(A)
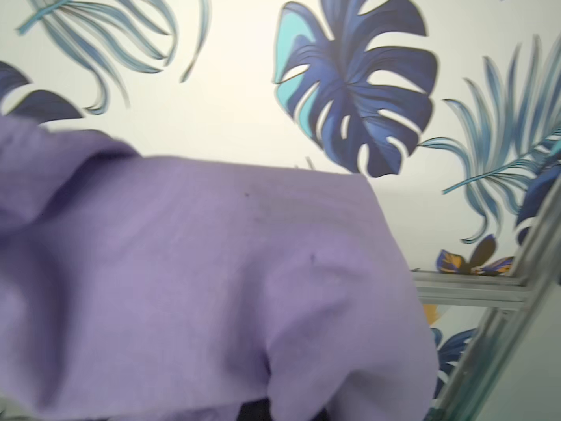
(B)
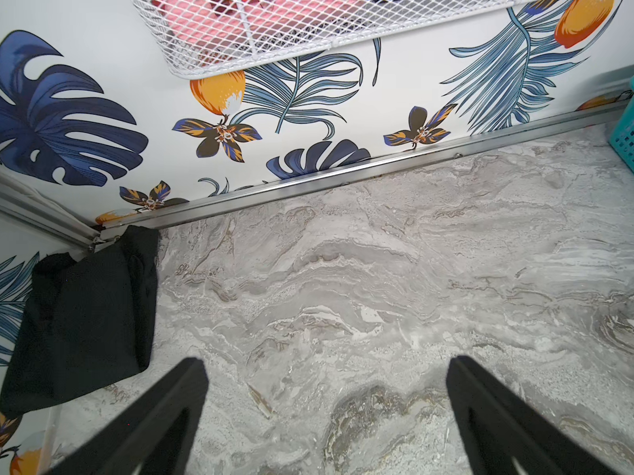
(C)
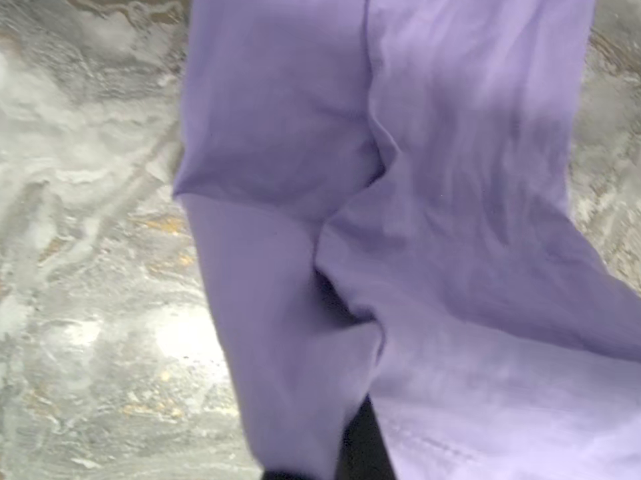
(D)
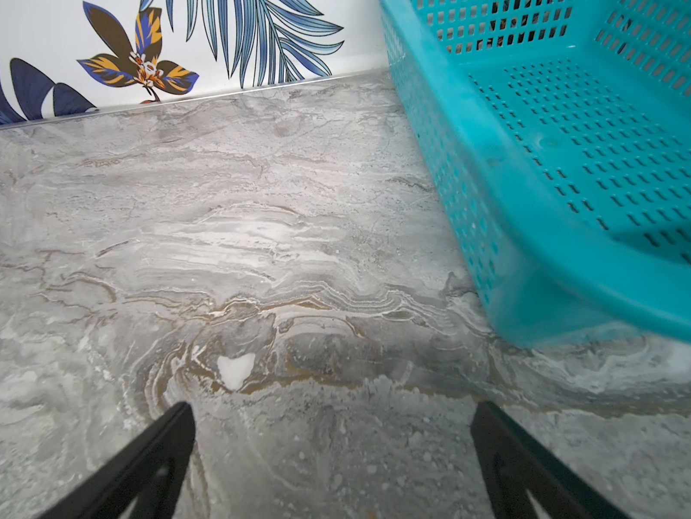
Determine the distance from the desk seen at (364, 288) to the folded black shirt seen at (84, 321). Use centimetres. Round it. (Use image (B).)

Close to 43 cm.

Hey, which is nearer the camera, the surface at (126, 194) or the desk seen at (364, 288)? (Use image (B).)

That would be the desk seen at (364, 288).

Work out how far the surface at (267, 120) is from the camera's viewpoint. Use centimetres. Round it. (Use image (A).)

32 cm from the camera.

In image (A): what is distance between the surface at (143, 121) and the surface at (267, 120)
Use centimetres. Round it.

My estimate is 15 cm.

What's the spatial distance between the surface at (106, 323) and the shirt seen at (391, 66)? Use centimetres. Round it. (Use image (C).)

About 19 cm, straight-line.

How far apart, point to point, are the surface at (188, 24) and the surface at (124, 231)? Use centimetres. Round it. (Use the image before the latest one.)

Straight line: 10 cm.

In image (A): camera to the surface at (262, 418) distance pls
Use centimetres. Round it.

I'd estimate 6 cm.

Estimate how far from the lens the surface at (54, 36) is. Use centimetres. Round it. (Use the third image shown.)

19 cm from the camera.

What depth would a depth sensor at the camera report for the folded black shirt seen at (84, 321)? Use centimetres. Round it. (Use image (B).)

Roughly 42 cm.

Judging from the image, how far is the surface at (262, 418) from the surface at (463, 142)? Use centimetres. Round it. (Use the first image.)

I'd say 37 cm.

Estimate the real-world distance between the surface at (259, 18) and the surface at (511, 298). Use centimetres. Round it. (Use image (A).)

Just about 49 cm.

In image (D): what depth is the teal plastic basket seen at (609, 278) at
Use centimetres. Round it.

Around 5 cm.

